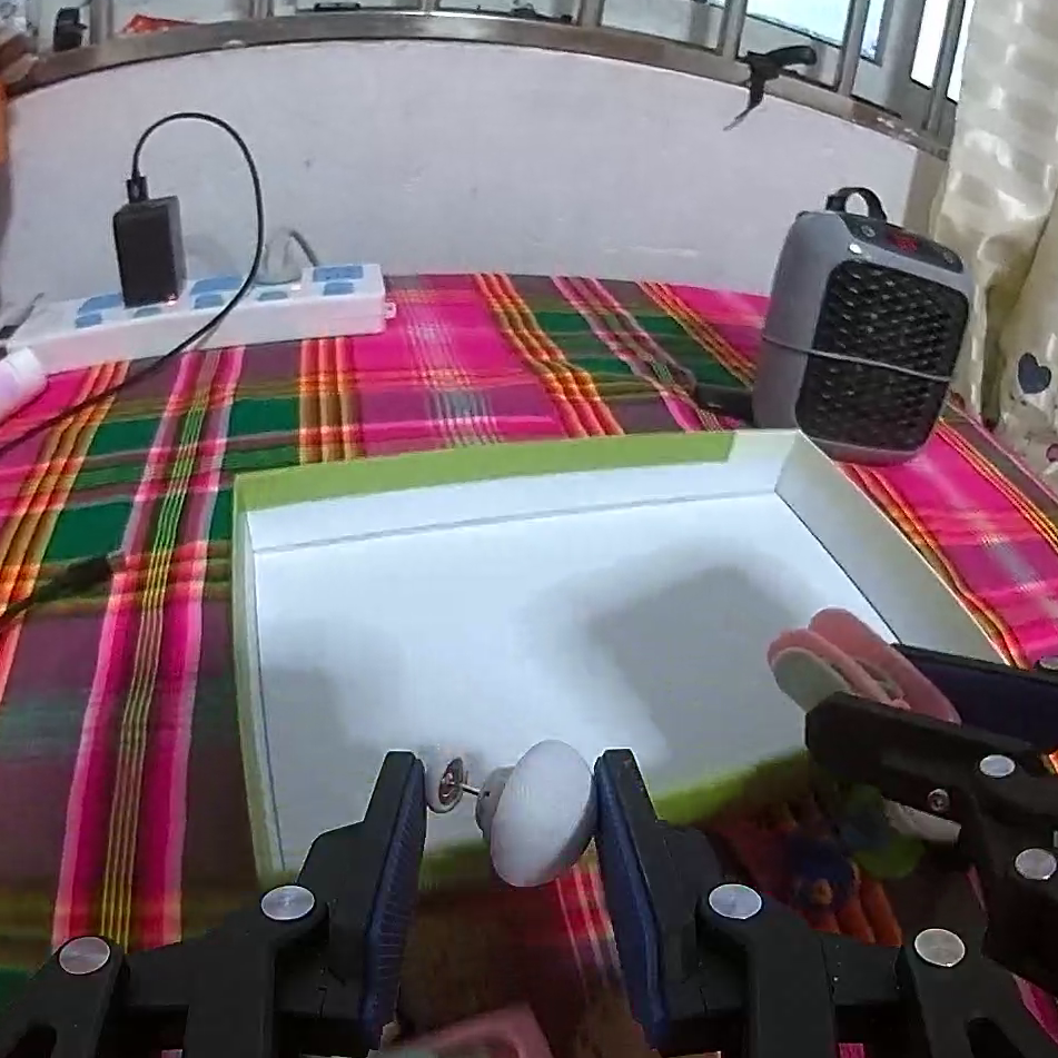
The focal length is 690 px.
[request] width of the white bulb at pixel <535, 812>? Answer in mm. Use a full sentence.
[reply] The white bulb at pixel <535, 812> is approximately 21 millimeters in width.
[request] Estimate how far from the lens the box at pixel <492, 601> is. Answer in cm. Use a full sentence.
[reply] Relative to the camera, the box at pixel <492, 601> sits at a depth of 23.6 centimeters.
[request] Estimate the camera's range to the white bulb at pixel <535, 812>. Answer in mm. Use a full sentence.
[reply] The white bulb at pixel <535, 812> is at a depth of 102 millimeters.
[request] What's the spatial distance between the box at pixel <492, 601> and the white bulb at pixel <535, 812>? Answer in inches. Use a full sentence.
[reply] The straight-line distance between the box at pixel <492, 601> and the white bulb at pixel <535, 812> is 5.4 inches.
